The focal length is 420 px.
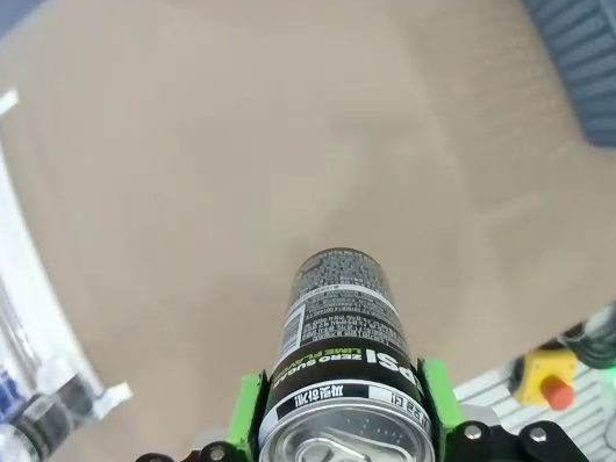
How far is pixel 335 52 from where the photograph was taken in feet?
1.208

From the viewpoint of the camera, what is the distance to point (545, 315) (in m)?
0.382

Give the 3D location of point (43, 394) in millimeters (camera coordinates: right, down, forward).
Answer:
(-275, 159, 349)

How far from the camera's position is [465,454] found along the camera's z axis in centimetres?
8.7

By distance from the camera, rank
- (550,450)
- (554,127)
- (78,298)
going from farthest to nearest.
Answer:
(78,298), (554,127), (550,450)

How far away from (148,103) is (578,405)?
2.375ft

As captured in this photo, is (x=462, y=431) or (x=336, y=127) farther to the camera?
(x=336, y=127)

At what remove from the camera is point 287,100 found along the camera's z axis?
376mm

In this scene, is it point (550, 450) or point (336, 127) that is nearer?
point (550, 450)

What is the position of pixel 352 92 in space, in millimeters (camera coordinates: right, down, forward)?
(40, -128, 372)

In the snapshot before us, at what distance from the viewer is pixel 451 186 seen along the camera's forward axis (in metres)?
0.375

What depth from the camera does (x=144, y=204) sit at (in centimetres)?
39.3

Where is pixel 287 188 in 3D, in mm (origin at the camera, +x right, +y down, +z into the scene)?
(-19, -39, 384)

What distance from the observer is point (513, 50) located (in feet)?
1.171

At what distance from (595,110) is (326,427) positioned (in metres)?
0.377

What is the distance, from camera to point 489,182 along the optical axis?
373 mm

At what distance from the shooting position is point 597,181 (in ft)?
1.194

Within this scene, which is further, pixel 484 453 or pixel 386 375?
pixel 386 375

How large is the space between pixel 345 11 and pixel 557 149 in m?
0.246

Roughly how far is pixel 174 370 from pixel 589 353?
1.804 ft

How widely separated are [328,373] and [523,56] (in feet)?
1.269

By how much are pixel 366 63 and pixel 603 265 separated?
1.062ft

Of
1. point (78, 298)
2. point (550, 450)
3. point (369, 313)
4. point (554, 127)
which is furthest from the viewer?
point (78, 298)
